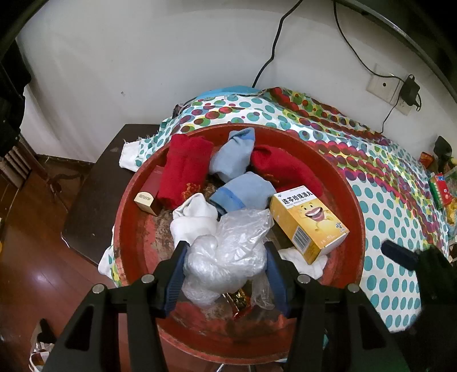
Question: Measure longest side of the red sock at pixel (x=186, y=168). Measure in centimeters.
Answer: 8.6

Question: check: width of the red sock at pixel (x=186, y=168) < 3 cm?
Answer: no

